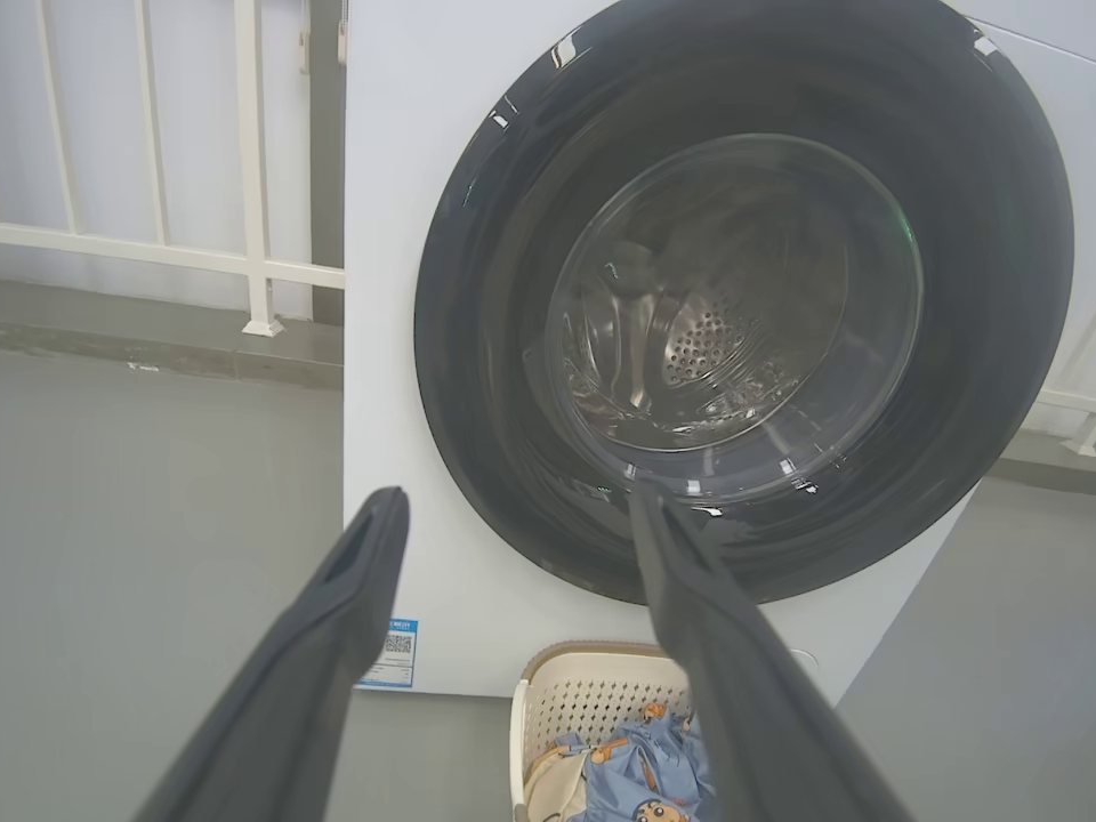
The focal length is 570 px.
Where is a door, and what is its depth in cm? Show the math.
Location: (992, 285)
Opposite edges: (414, 301), (1066, 301)
Apparent span = 1066 - 414 = 652 px
Physical span ~ 45.4 cm
Depth = focal length * physical span / apparent span = 570 * 45.4 / 652 = 39.7 cm
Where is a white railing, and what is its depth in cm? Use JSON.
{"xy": [156, 251], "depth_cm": 108.1}
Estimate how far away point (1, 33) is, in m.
0.880
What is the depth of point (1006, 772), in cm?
65.0
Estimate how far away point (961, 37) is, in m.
0.320
